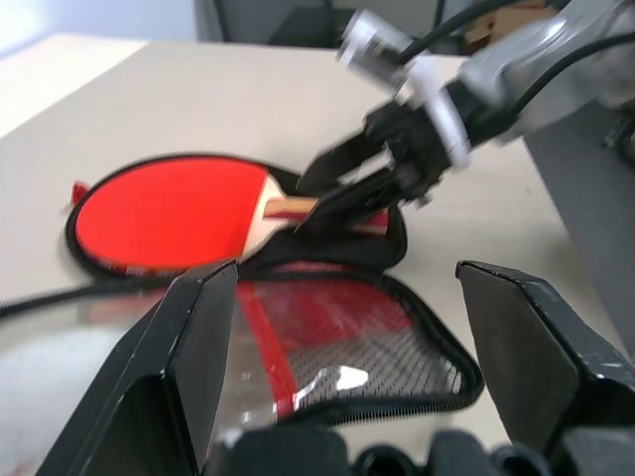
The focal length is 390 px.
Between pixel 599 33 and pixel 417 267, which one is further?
pixel 417 267

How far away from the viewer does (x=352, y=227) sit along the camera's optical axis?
0.970 ft

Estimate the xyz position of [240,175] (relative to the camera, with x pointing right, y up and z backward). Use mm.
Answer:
(-70, 60, -359)

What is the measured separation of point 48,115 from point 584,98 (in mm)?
552

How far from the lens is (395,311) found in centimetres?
24.8

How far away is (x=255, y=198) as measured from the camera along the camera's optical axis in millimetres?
334

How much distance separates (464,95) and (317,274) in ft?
0.47

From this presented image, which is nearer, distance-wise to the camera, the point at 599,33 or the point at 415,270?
the point at 599,33

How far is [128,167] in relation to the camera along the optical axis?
1.204ft

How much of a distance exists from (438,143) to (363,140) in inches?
2.45

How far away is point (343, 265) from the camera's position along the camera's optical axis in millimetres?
273

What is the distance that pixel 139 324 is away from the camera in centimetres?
6.8

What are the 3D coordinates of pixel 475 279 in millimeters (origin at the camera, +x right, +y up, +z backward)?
(39, -10, -97)

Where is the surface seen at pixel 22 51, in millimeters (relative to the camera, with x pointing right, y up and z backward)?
(-501, 321, -655)

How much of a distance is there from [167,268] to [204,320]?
21.9 centimetres

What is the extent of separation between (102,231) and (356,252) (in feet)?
0.64

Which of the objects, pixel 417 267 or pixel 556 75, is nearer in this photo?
pixel 556 75

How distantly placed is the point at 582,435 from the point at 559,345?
0.046 feet

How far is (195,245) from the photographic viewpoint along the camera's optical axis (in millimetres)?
295

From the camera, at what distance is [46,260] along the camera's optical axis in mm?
289

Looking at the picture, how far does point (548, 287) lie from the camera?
2.99 inches
